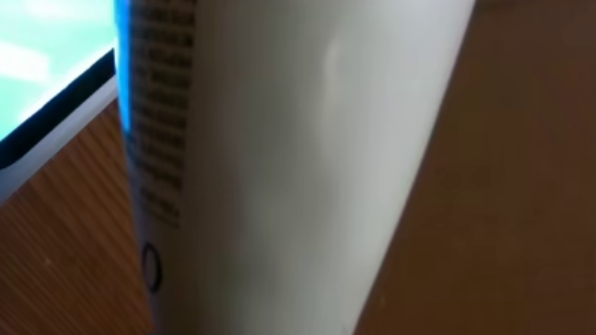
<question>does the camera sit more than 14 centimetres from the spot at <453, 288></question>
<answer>Yes.</answer>
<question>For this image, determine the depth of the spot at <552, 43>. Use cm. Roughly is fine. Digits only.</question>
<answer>22</answer>
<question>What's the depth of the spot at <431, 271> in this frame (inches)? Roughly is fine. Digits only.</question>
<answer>13</answer>
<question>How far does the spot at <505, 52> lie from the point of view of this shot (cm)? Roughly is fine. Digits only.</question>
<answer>23</answer>
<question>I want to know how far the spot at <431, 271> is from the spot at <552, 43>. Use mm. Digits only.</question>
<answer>161</answer>
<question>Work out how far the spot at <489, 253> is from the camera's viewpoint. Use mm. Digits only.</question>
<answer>308</answer>
